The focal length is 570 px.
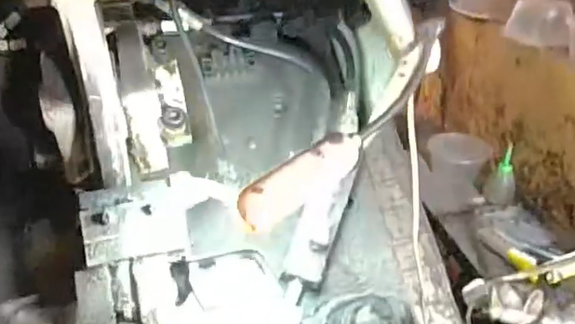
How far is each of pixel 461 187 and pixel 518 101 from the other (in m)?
0.22

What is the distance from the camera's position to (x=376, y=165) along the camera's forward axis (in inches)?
42.51

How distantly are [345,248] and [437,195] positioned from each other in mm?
783

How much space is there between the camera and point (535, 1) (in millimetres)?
1124

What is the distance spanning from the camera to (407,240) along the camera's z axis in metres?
1.04

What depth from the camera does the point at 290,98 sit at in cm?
55.6

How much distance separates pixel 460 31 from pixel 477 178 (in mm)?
363

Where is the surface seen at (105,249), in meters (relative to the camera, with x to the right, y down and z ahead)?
(-0.094, 0.045, 0.296)

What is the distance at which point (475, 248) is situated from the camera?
3.676 ft

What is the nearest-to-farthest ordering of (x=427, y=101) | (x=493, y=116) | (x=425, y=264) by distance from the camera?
(x=425, y=264) → (x=493, y=116) → (x=427, y=101)

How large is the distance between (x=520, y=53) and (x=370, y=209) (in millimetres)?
761

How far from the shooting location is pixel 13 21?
0.47 metres

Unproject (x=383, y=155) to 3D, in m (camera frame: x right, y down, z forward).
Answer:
(0.183, -0.011, 1.083)

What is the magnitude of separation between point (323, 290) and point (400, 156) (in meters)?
0.63

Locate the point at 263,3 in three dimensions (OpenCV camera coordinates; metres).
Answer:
(-0.020, -0.135, 0.485)

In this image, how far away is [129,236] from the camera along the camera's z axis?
0.990ft

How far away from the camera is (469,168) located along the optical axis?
1304 millimetres

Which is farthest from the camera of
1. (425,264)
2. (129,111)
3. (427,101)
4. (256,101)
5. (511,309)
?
(427,101)

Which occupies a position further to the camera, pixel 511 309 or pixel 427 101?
pixel 427 101

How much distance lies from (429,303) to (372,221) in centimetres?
53.4

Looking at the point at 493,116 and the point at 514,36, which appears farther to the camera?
the point at 493,116

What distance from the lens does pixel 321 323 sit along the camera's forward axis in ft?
1.50

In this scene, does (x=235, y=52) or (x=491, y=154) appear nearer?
(x=235, y=52)
